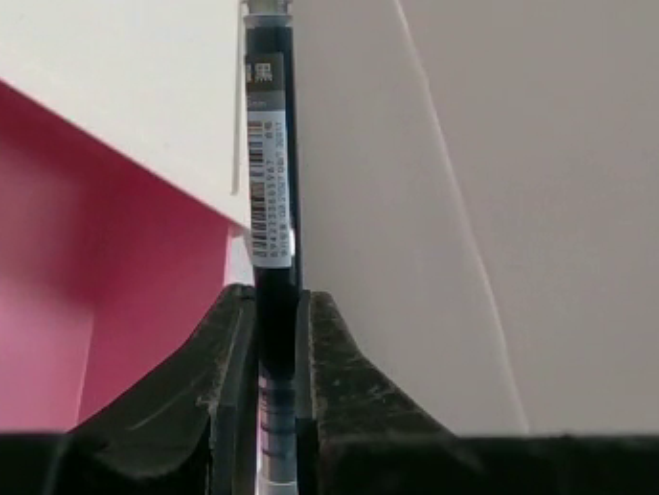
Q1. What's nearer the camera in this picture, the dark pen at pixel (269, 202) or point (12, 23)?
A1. the dark pen at pixel (269, 202)

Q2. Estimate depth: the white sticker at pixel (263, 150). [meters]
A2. about 0.140 meters

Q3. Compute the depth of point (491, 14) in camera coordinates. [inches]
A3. about 21.6 inches

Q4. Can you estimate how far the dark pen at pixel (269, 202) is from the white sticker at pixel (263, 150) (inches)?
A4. about 0.4 inches

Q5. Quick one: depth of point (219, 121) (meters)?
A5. about 0.287 meters

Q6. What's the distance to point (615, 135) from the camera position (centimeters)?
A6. about 52.1 centimeters

